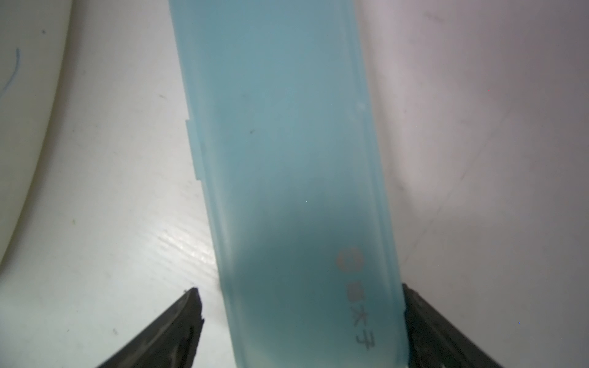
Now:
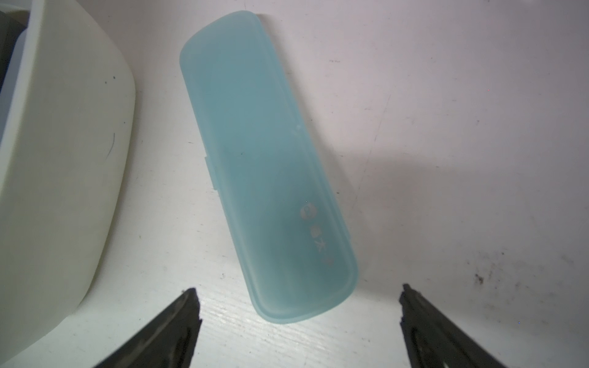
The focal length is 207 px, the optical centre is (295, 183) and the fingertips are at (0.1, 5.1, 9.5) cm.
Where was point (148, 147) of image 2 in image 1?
[93, 86]
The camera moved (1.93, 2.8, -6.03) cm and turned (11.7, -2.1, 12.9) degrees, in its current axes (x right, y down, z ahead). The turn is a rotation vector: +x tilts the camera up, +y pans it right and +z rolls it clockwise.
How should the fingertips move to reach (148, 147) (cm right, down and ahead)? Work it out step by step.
Match in image 1: (93, 86)
Lens distortion: small
Without the rotation = (93, 86) rotated by (-11.7, 2.1, -12.9) degrees = (106, 177)
Shift in x = 106 - 148 = -42 px
Pixels from centre = 106 - 295 = -189 px
Depth = (focal length · move right - pixels from centre · move ahead) / shift = (207 · 1.93 - (-189) · (-6.03)) / (-42) = (399.51 - 1139.67) / (-42) = -740.16 / (-42) = 17.6 cm
Right of the camera ≈ -12.5 cm
Down from the camera ≈ -2.8 cm
Offset = (right, down, depth) - fingertips = (-12.5, -2.8, 17.6) - (0.1, 5.1, 9.5) = (-12.6, -7.9, 8.1) cm
Would the fingertips close on that exact spot? no
